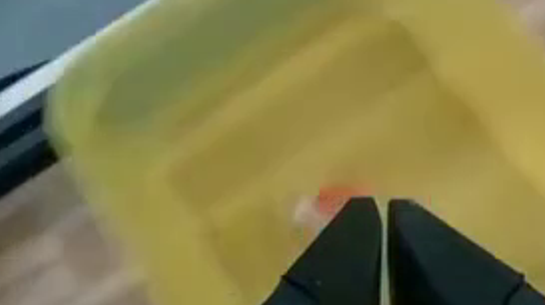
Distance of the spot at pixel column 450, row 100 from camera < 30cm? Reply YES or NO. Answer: YES.
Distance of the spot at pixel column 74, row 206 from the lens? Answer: Roughly 26.1cm.
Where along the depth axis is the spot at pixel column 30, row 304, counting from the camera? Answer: Roughly 25.5cm.
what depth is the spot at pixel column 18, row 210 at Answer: Roughly 26.6cm.
